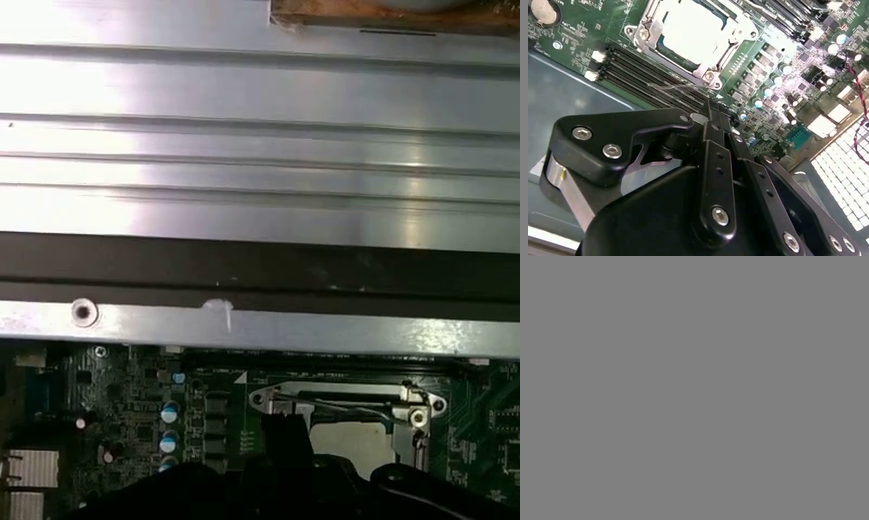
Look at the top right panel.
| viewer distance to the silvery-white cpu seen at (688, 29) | 18 centimeters |
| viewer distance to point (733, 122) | 22 centimeters |
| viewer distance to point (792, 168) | 23 centimeters |
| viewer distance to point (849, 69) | 18 centimeters |
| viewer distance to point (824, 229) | 8 centimeters |
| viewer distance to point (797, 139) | 23 centimeters |
